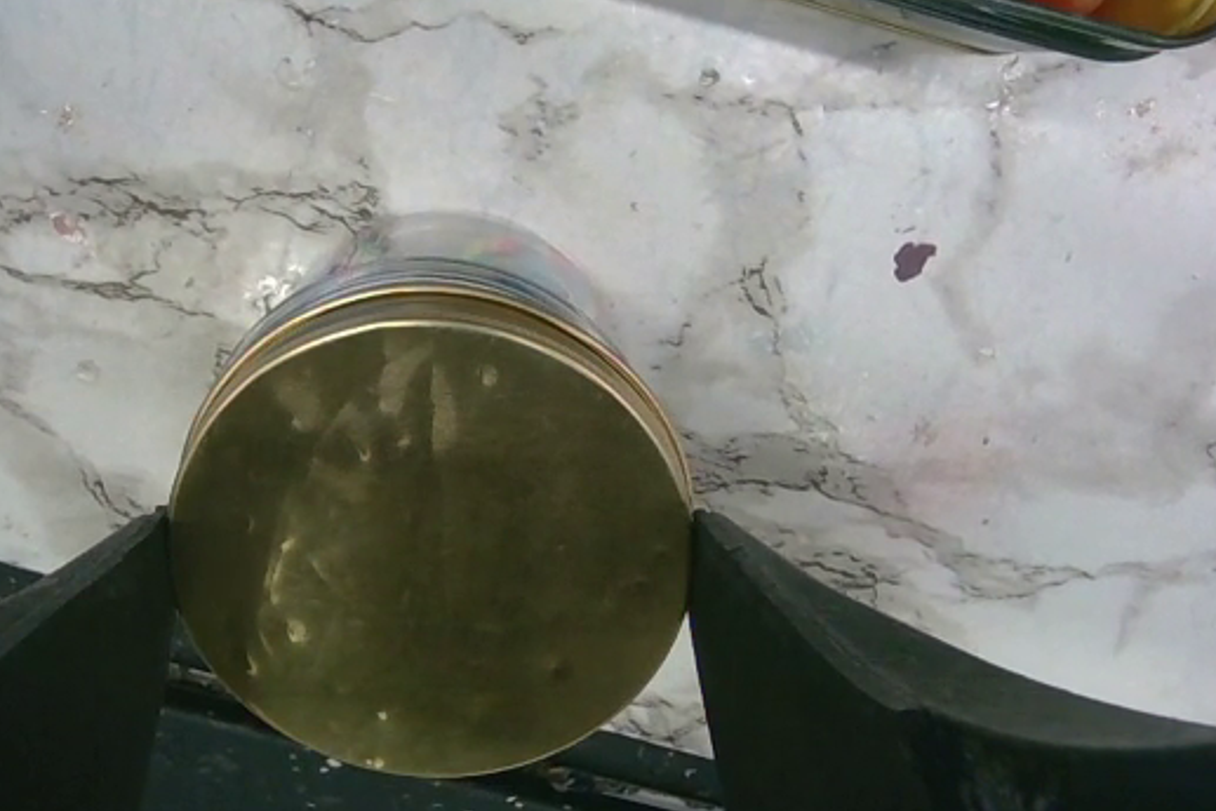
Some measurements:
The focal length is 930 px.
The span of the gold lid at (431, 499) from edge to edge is 7.8 centimeters.
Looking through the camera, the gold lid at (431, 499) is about 13.7 centimeters away.
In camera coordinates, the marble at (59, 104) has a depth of 19.2 centimeters.
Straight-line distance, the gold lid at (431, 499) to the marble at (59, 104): 12.5 centimeters.
